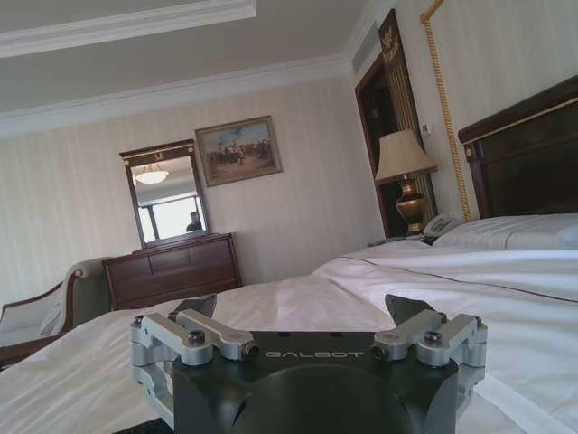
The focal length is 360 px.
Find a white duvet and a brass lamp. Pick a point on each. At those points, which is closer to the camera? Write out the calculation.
White duvet: at (75, 386), depth ≈ 79.5 cm
Brass lamp: at (404, 160), depth ≈ 234.7 cm
Comparison: 79.5 < 234.7
Answer: white duvet
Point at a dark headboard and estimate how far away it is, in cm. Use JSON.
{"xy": [522, 148], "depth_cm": 161.3}
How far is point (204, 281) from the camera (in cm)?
310.6
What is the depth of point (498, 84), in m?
1.726
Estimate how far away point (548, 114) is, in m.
1.437
